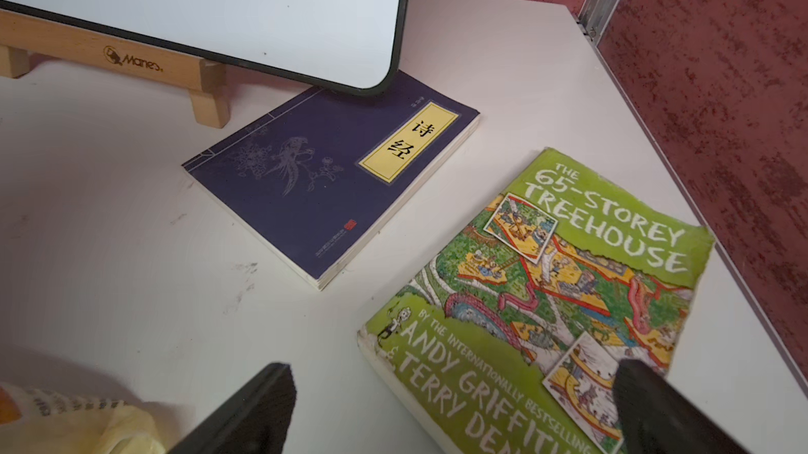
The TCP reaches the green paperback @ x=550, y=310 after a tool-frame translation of 5.4 cm right, 5.5 cm down and 8.0 cm forward.
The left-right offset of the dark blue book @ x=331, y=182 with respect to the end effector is 8.4 cm left.
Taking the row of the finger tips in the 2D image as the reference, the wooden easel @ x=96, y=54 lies above it.
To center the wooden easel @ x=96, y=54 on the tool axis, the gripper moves 22.7 cm left and 6.0 cm up.
